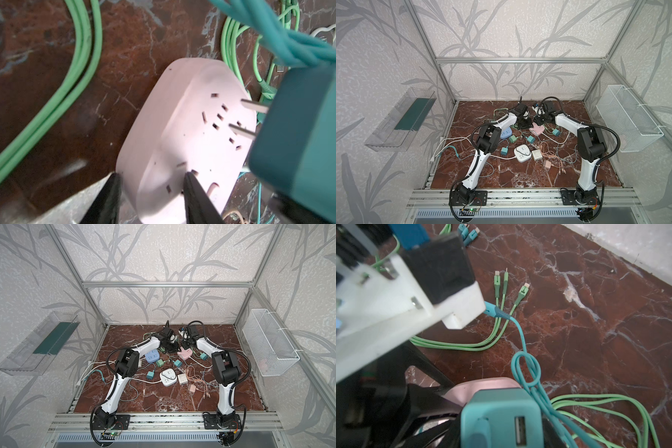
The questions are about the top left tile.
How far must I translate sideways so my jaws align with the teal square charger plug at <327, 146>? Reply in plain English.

The lateral shift required before the jaws line up with the teal square charger plug at <327, 146> is 1.8 inches to the right.

